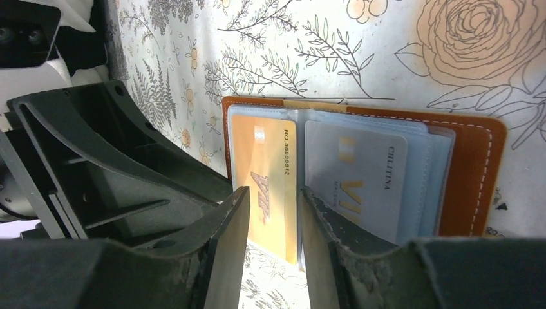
Of the point at (322, 26) and the point at (434, 165), the lower depth value goes to the point at (434, 165).
The range from the camera to the point at (196, 147) is 25.6 cm.
The depth of the point at (359, 201) is 12.3 cm.
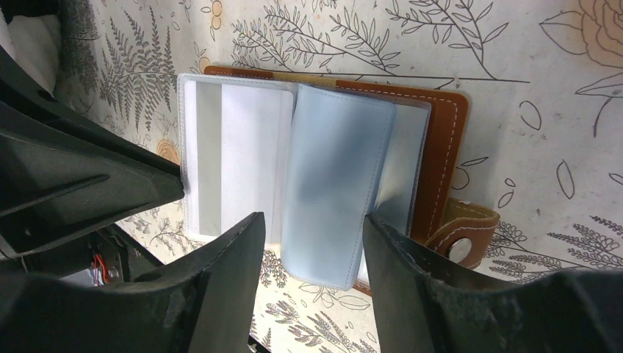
Of the point at (336, 143) and the point at (88, 79), the lower depth value goes to the point at (336, 143).
The range from the camera to the point at (430, 89) is 12.7 cm.
The depth of the point at (23, 220) is 15.4 cm.
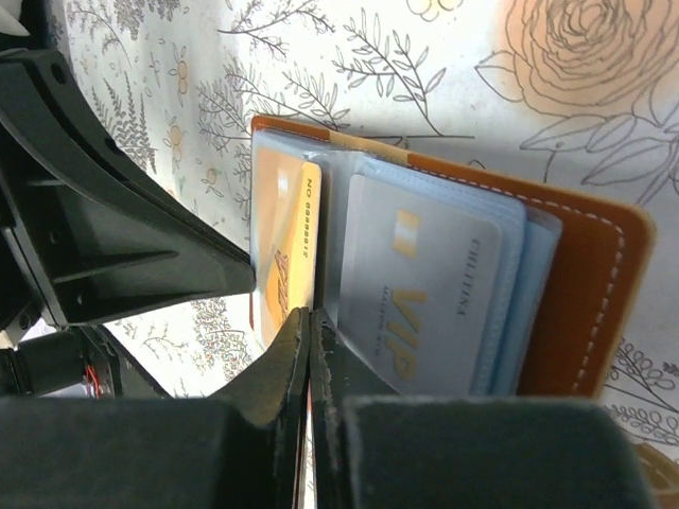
Of the point at (467, 267) and the point at (422, 42), the lower depth value goes to the point at (467, 267).
The range from the camera to the point at (11, 391) is 41.8 cm.
The depth of the point at (549, 69) is 11.2 cm.
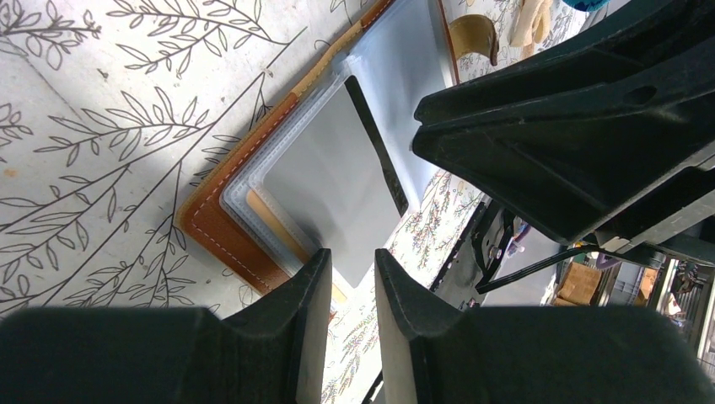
The range from the camera to the point at (222, 228) is 11.6 cm.
The depth of the point at (563, 189) is 14.9 cm.
